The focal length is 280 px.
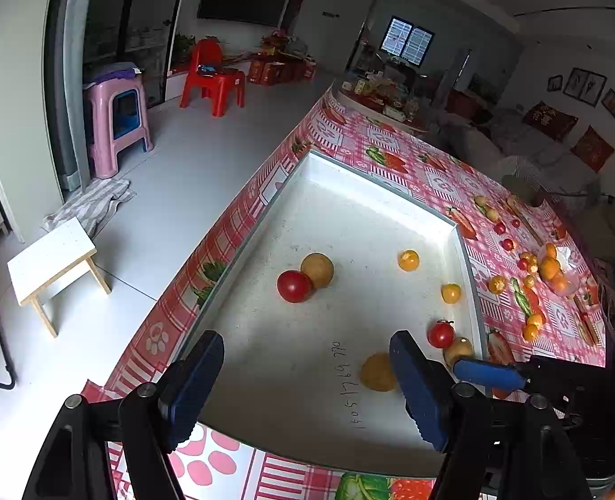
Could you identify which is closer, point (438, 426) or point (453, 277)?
point (438, 426)

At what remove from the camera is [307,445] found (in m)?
0.129

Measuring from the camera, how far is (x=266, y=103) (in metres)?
2.192

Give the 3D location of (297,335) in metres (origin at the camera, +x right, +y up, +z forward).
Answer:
(-0.007, -0.057, 0.179)

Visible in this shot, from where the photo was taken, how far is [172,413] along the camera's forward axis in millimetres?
62

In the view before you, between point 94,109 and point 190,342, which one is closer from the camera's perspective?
point 190,342

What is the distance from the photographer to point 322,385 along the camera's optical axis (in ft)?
0.521

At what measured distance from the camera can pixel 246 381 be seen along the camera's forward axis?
0.147m

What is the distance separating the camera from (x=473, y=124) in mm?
2927

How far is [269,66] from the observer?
2539mm

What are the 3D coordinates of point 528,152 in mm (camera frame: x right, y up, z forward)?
(2182, 994, 1956)

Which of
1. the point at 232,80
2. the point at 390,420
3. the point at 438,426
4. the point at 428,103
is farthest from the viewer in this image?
the point at 428,103

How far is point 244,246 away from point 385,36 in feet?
16.737

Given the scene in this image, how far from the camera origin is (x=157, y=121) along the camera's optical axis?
148.5 cm

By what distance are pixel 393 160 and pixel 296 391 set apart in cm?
45.7

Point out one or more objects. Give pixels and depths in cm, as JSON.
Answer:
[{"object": "red chair", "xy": [215, 78], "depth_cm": 156.2}]

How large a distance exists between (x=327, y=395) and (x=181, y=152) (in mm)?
1467

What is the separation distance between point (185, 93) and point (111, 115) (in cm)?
97.1
